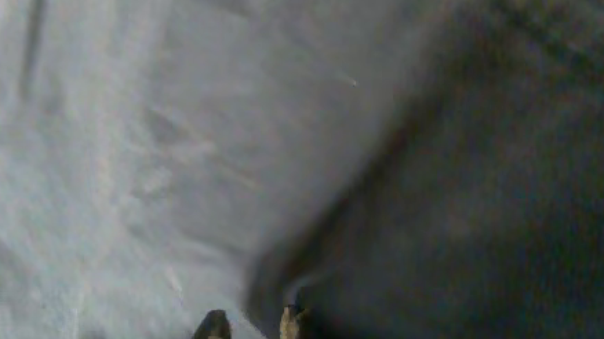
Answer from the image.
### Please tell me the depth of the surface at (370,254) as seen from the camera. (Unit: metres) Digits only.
0.085

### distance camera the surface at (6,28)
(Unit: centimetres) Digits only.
20.1

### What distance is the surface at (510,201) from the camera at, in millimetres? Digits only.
72

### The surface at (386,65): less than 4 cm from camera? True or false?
False

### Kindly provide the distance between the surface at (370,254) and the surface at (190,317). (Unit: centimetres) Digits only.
5.9

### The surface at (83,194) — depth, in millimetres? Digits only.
155

